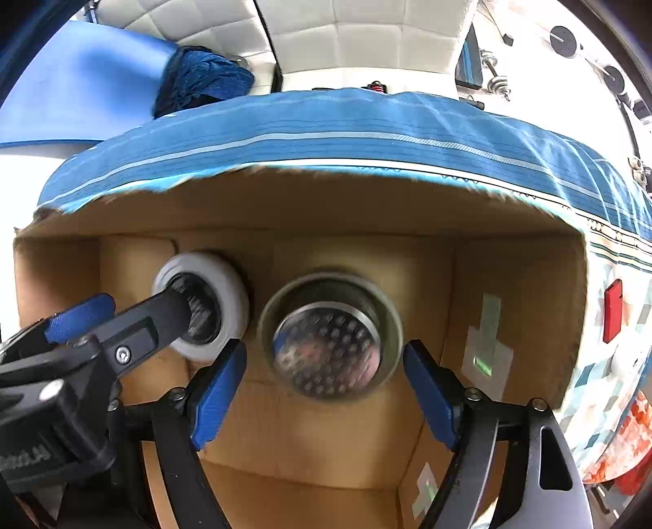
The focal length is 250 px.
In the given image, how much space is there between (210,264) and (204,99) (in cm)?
49.2

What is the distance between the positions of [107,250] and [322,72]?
53.4cm

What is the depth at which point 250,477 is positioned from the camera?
0.612 ft

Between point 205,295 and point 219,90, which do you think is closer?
point 205,295

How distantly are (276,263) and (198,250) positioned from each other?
61 mm

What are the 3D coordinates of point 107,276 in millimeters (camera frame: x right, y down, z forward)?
(-211, 0, 178)

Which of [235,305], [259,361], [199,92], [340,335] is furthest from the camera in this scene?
[199,92]

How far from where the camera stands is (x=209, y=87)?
38.7cm

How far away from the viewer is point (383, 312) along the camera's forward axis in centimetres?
10.7

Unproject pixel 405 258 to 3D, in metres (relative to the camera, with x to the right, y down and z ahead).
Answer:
(0.051, -0.012, 0.150)

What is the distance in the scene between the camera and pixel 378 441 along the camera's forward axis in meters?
0.171

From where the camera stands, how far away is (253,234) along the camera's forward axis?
0.159 metres

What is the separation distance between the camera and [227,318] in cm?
14.1

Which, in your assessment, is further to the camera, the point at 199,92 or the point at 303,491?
the point at 199,92

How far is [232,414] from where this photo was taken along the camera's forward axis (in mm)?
184

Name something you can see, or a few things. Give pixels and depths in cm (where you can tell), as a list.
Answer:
- metal cup [330,350]: 10.0 cm
- compact [204,305]: 14.2 cm
- blue mat [82,81]
- box walls [509,285]: 8.9 cm

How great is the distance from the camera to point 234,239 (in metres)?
0.160

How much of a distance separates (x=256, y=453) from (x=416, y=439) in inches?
5.72
